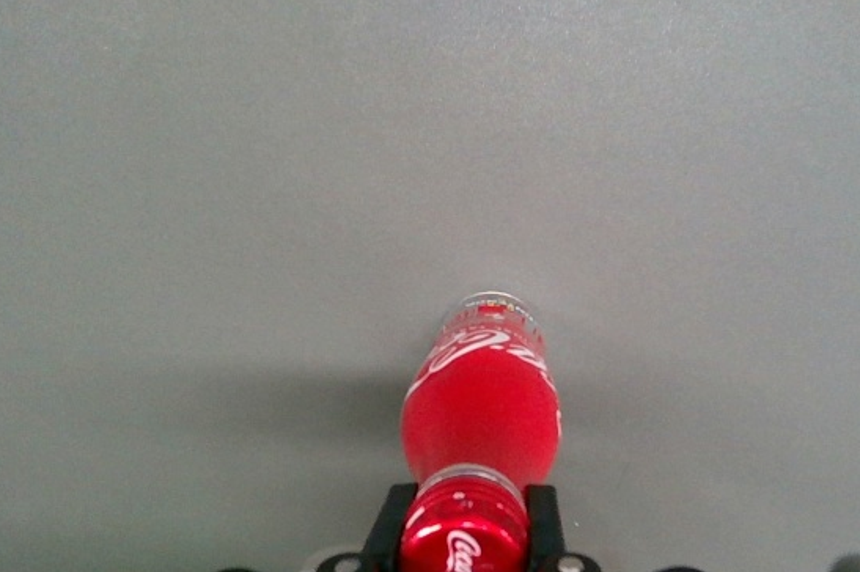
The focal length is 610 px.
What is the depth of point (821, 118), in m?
0.278
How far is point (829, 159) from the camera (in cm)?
28.2
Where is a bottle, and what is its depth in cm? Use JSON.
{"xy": [480, 414], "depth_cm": 16.1}
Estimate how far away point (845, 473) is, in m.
0.314
